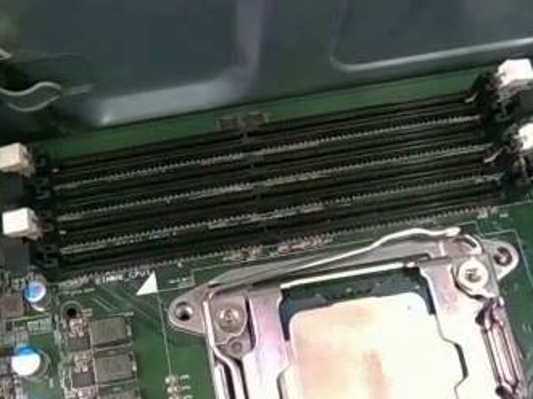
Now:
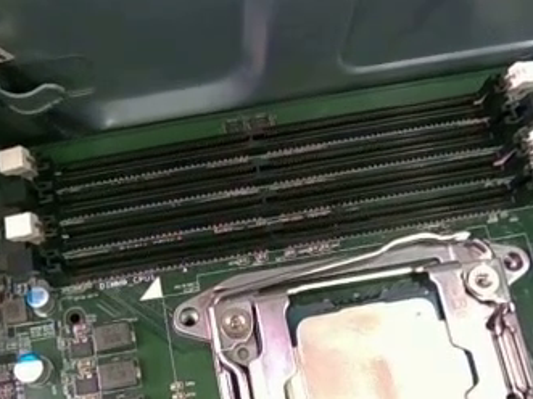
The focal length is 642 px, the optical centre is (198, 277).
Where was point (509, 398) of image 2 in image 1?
[498, 391]
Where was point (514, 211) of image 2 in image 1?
[504, 207]
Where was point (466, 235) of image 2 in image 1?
[456, 231]
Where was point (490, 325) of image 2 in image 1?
[479, 319]
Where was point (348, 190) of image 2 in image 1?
[340, 187]
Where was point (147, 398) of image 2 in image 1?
[142, 391]
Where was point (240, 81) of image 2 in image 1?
[234, 79]
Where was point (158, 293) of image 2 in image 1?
[153, 288]
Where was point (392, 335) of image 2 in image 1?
[383, 329]
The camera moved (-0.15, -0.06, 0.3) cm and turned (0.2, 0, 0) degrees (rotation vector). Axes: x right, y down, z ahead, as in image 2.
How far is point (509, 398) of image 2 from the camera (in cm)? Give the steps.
In image 1: (498, 391)
Lens distortion: small
Corrected for the turn = (498, 391) rotated by (-0.2, 0, 0) degrees = (498, 393)
Shift in x = 498 - 509 = -11 px
Pixels from centre = 498 - 198 = 300 px
Depth = (focal length · move right - pixels from centre · move ahead) / shift = (642 · (-0.15) - 300 · 0.3) / (-11) = (-96.3 - 90) / (-11) = -186.3 / (-11) = 16.9 cm
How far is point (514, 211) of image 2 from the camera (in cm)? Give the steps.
In image 1: (504, 207)
Lens distortion: small
Corrected for the turn = (504, 207) rotated by (-0.2, 0, 0) degrees = (504, 209)
Shift in x = 504 - 514 = -10 px
Pixels from centre = 504 - 198 = 306 px
Depth = (focal length · move right - pixels from centre · move ahead) / shift = (642 · (-0.15) - 306 · 0.3) / (-10) = (-96.3 - 91.8) / (-10) = -188.1 / (-10) = 18.8 cm
